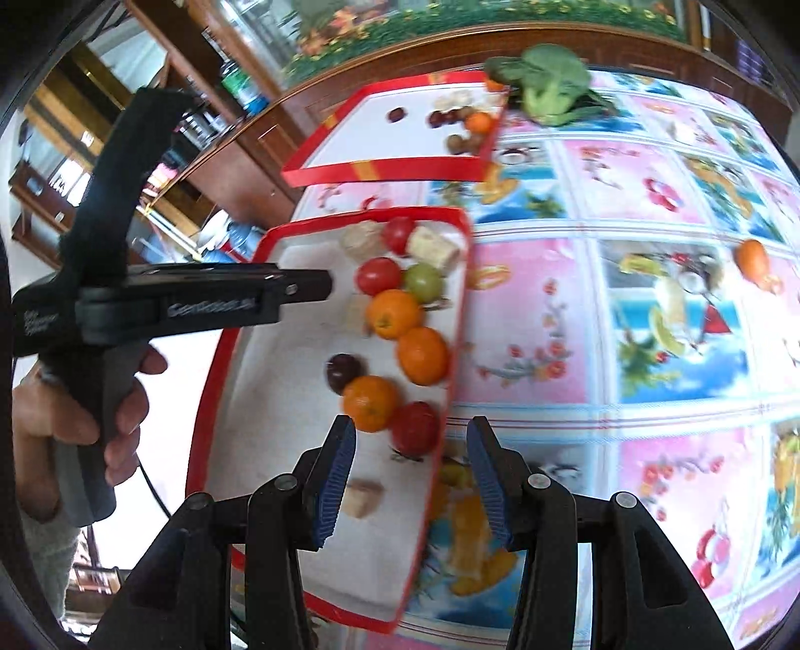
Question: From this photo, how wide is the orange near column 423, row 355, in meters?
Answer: Approximately 0.030 m

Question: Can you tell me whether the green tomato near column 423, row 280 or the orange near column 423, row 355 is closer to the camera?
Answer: The orange

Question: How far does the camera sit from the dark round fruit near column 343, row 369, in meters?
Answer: Approximately 0.199 m

